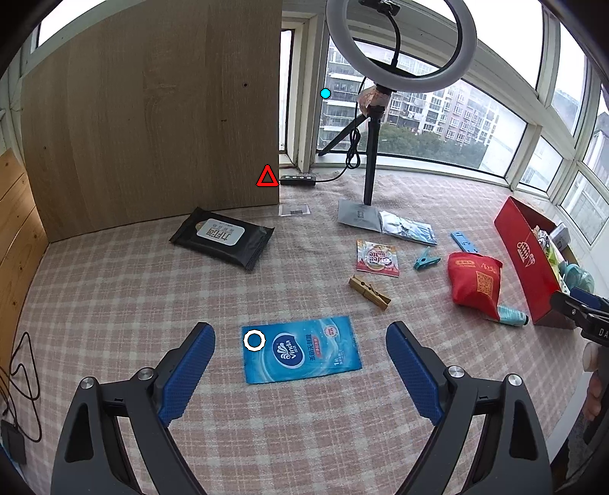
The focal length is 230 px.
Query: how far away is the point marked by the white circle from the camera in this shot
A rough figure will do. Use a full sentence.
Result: The camera is separated from the point marked by the white circle by 239mm.
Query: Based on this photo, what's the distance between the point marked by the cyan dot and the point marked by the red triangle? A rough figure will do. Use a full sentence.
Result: Measured in 3D, the distance from the point marked by the cyan dot to the point marked by the red triangle is 245mm.
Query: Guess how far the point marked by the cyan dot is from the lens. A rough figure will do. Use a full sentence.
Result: From where the picture was taken, the point marked by the cyan dot is about 406mm away.
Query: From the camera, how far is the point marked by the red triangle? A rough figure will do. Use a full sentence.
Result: The depth at the point marked by the red triangle is 361mm.
